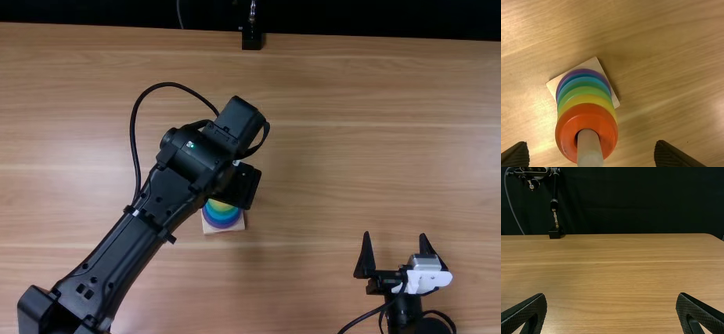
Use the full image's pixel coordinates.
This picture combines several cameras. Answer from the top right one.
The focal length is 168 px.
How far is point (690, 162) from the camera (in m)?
0.06
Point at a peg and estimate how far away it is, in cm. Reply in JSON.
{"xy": [590, 153], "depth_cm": 8.9}
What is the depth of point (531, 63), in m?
0.26
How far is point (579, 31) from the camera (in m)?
0.25
